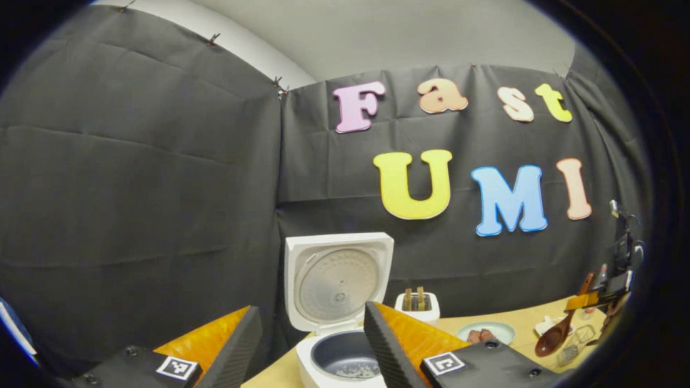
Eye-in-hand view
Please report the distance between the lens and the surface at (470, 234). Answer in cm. Estimated at 84 cm.
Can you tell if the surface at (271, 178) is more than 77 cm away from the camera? Yep.
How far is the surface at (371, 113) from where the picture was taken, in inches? Roughly 45 in.
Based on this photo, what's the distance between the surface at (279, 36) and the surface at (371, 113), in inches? Close to 92 in.
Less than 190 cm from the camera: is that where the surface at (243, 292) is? Yep.
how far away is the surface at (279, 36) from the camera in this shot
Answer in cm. Maybe 222 cm.
